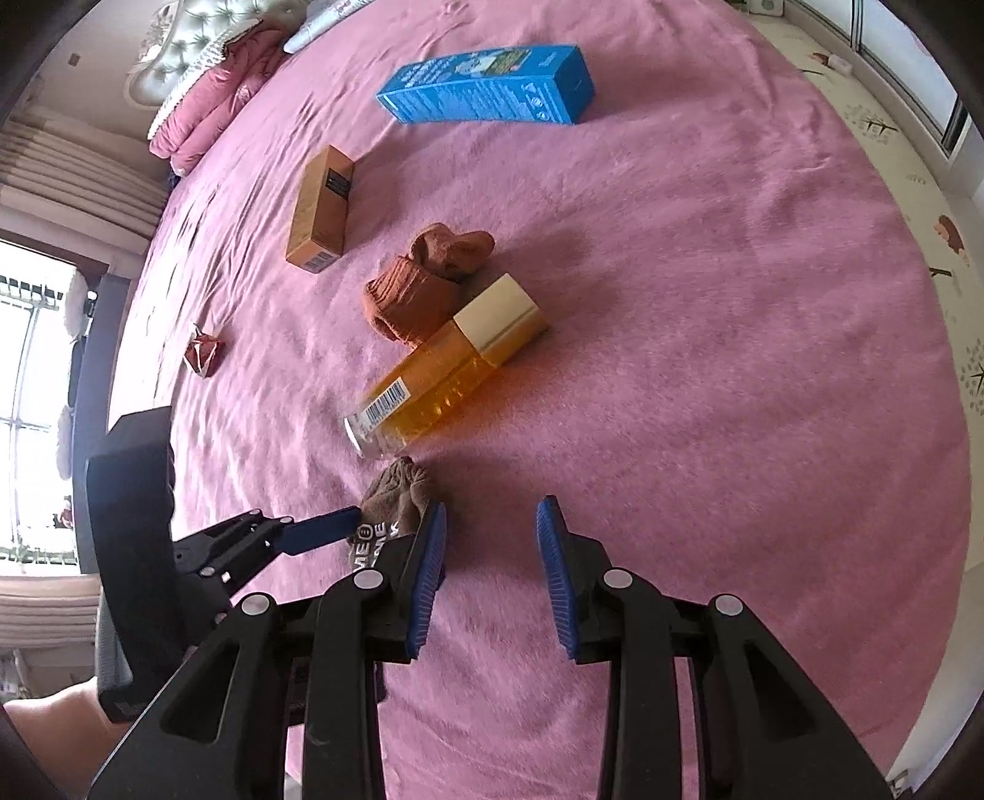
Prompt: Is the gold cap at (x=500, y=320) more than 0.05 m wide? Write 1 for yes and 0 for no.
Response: 0

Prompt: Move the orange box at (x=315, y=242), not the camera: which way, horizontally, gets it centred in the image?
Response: Right.

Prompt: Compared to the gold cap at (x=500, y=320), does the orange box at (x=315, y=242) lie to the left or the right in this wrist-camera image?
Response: Left.

